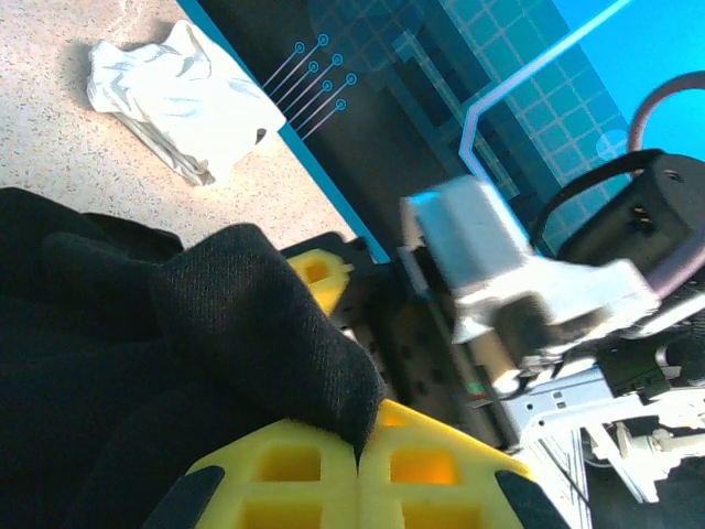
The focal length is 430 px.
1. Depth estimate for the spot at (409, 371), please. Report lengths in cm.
The camera is 18.2 cm from the spot at (409, 371).
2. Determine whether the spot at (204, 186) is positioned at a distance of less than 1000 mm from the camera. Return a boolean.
true
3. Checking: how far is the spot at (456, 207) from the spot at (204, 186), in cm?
Close to 44.0 cm.
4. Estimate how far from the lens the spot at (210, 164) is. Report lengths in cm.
It's 47.4 cm away.
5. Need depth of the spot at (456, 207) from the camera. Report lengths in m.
Maybe 0.127 m.
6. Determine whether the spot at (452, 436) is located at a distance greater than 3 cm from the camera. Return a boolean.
true
